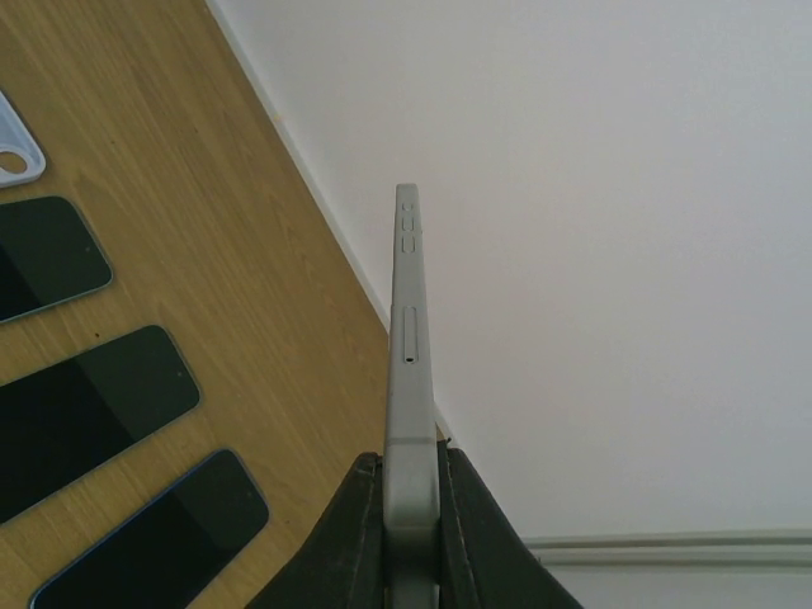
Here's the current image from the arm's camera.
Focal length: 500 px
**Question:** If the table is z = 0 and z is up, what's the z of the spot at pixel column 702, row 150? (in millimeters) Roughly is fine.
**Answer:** 355 mm

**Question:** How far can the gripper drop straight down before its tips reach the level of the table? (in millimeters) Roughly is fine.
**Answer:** 299 mm

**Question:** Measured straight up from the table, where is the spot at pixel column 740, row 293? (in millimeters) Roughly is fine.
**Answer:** 344 mm

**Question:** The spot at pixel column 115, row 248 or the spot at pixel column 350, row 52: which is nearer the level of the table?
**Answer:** The spot at pixel column 115, row 248

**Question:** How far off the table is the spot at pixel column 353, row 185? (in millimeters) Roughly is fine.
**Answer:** 35 mm

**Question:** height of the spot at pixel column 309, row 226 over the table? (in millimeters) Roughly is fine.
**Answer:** 0 mm

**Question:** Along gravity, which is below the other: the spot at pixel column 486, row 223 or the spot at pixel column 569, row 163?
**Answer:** The spot at pixel column 486, row 223

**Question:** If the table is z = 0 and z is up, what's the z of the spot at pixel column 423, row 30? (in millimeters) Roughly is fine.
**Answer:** 188 mm

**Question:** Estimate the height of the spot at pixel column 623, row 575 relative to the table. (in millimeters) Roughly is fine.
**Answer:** 137 mm

